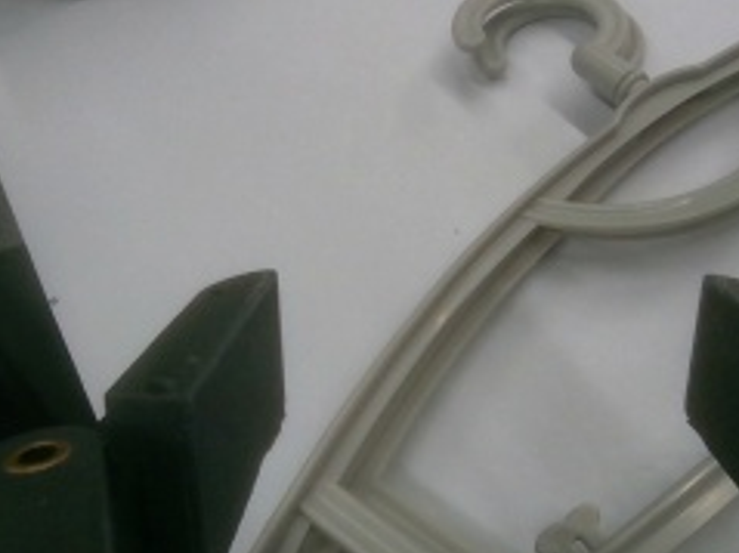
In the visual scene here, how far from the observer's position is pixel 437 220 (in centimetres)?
23.2

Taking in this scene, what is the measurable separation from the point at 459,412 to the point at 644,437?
0.05 metres

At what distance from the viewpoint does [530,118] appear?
0.25 metres

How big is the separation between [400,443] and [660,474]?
0.07 meters

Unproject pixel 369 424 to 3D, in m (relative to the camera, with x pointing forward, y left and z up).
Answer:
(0.190, -0.001, -0.042)

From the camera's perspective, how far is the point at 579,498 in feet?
0.58

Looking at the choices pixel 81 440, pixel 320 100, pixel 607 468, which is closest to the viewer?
pixel 81 440

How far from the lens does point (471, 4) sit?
274mm

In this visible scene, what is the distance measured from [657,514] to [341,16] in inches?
9.35

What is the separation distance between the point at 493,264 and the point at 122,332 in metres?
0.13

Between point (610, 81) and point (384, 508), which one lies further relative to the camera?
point (610, 81)

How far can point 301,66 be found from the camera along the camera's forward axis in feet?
0.94

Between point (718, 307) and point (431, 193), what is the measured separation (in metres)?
0.15

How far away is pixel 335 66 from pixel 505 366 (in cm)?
15.3

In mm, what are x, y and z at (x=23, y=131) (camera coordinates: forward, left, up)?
(302, 149, 63)

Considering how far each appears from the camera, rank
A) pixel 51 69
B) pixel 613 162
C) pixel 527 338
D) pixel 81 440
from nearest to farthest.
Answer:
1. pixel 81 440
2. pixel 527 338
3. pixel 613 162
4. pixel 51 69

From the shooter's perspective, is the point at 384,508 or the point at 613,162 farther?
the point at 613,162

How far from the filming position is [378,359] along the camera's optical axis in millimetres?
196

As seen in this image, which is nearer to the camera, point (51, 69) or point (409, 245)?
point (409, 245)

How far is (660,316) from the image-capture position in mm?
196

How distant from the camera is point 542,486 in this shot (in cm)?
18.0

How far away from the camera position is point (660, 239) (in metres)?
0.21

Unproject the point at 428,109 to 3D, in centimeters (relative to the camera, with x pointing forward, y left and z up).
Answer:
(26.0, -2.3, 6.5)
